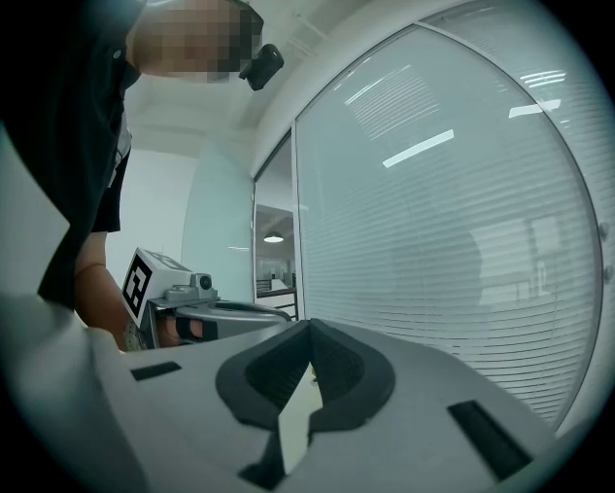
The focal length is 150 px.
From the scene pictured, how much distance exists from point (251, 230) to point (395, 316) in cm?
158.6

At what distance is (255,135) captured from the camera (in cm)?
191.7

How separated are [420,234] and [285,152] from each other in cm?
136.3

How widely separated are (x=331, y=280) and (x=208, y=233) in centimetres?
136.8

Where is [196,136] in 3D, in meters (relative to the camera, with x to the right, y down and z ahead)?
(-1.476, -1.451, 1.389)

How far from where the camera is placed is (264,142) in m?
1.424

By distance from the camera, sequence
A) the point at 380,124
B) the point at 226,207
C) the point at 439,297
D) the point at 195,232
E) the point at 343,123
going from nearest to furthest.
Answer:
the point at 439,297, the point at 380,124, the point at 343,123, the point at 195,232, the point at 226,207

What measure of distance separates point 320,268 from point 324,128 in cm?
77.3

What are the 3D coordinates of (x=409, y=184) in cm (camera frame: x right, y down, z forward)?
(31.8, -19.5, 38.1)

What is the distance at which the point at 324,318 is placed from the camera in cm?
61.6

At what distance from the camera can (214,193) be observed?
1435 millimetres

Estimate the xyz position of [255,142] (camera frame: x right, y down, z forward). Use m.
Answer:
(-0.777, -1.528, 1.819)

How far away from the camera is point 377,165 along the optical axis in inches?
18.19

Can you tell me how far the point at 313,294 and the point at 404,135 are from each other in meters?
0.748

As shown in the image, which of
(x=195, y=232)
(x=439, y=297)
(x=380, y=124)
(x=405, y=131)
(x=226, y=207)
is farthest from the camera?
(x=226, y=207)

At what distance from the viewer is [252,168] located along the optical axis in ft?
5.543

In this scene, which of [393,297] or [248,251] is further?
[248,251]

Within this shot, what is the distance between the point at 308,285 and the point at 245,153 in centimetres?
207.0

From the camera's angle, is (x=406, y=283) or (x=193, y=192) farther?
(x=193, y=192)

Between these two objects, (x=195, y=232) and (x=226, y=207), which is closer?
(x=195, y=232)

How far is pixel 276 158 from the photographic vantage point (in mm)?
1348

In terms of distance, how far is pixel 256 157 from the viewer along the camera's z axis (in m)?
1.584

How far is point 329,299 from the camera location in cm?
60.5
